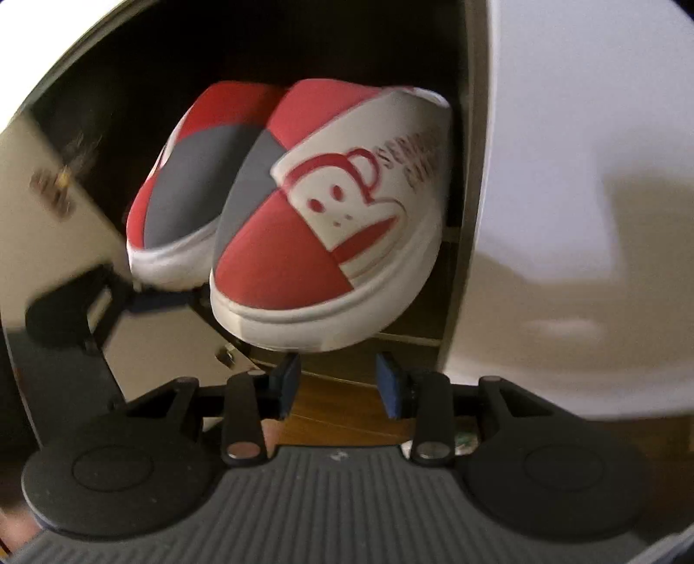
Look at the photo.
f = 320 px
farther from camera: pixel (154, 530) or pixel (522, 406)?
pixel (522, 406)
farther from camera: pixel (448, 400) or pixel (351, 502)?
pixel (448, 400)
Tell me how far it is between pixel (286, 541) and pixel (524, 493). (Unit: cm)
4.0 centimetres
I need the actual distance from pixel (351, 502) to pixel (448, 400), not the on-screen one. (Unit: cm)
4.5 centimetres
Tell me how far it is between pixel (522, 406) and pixel (154, 530). (Unit: cm)
8.9 centimetres
What distance separates pixel (453, 525) from the camera, in cm?
3.8 centimetres
